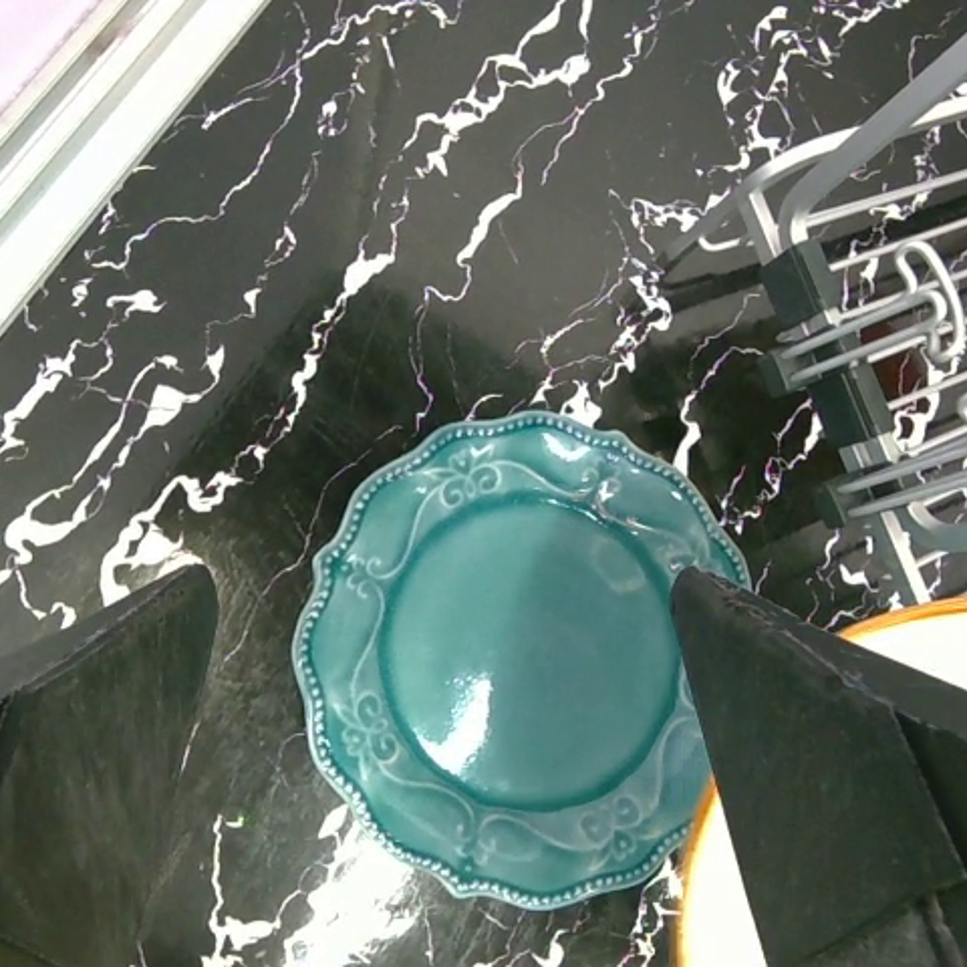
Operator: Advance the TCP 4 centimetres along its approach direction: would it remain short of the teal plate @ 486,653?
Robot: yep
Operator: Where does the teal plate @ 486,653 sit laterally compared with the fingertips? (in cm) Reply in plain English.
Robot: Measured sideways from the fingers, the position of the teal plate @ 486,653 is 1.3 centimetres to the right.
